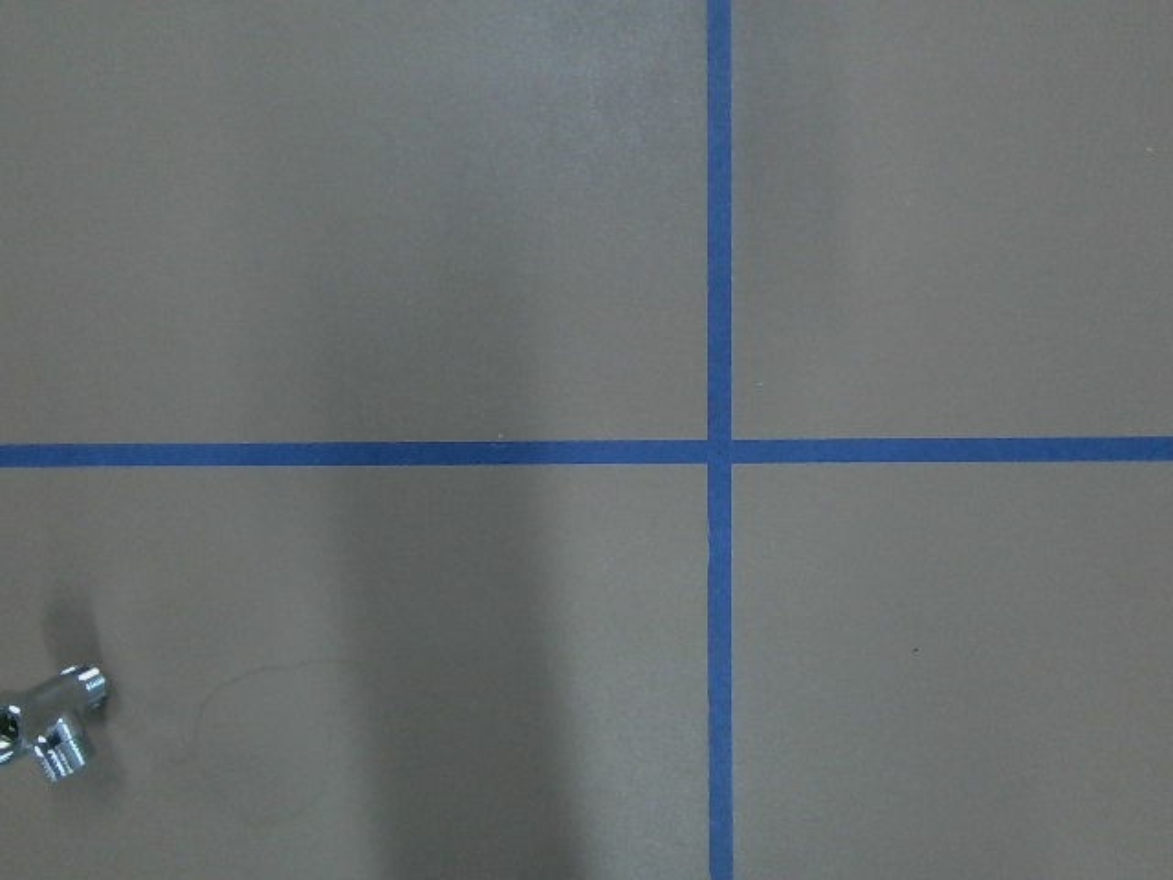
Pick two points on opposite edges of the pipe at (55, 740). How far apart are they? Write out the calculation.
Actual span ≈ 4.3 cm
Edges: (55, 673), (55, 781)
Span in pixels = 781 - 673 = 108 px
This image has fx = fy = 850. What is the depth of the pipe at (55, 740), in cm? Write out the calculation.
Depth = focal length · actual span / span in pixels = 850 · 4.3 / 108 = 33.8 cm
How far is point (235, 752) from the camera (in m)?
0.370
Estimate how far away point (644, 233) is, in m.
0.357
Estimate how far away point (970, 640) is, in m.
0.356
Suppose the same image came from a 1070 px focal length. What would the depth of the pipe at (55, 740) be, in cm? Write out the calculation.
Depth = focal length · actual span / span in pixels = 1070 · 4.3 / 108 = 42.6 cm
